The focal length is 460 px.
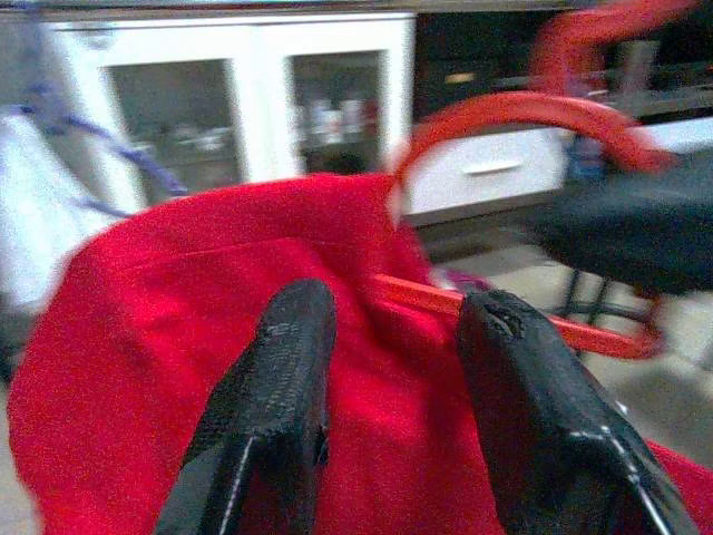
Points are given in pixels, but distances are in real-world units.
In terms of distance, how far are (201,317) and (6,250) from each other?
54.0 centimetres

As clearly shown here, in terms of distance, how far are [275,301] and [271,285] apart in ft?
0.113

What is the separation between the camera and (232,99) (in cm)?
94.3

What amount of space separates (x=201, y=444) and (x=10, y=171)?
0.523 meters

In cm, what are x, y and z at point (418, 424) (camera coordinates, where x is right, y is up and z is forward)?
(1.3, -3.7, 10.5)

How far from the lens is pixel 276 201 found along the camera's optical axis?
0.388 ft

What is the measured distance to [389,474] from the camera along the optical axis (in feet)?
0.331

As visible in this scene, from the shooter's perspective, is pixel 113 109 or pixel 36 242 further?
pixel 113 109

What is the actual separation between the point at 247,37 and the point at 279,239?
0.914m

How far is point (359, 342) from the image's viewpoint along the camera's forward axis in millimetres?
115

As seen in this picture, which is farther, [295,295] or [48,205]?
[48,205]

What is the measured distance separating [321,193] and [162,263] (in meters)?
0.046

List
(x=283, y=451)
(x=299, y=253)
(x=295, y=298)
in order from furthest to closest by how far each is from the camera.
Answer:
(x=299, y=253), (x=295, y=298), (x=283, y=451)

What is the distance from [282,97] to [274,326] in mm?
978

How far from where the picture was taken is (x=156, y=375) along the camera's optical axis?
0.375ft

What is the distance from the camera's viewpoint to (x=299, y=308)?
81 mm

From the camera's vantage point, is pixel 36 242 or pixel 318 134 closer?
pixel 36 242

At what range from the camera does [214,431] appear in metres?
0.061

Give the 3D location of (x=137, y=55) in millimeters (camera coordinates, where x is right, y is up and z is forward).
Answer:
(-415, 386, 830)

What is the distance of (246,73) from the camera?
3.011 ft

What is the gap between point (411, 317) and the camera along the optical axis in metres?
0.111

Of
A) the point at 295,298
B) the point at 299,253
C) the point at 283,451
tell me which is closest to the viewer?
the point at 283,451

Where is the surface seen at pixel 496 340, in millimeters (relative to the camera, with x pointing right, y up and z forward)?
(22, -13, 76)
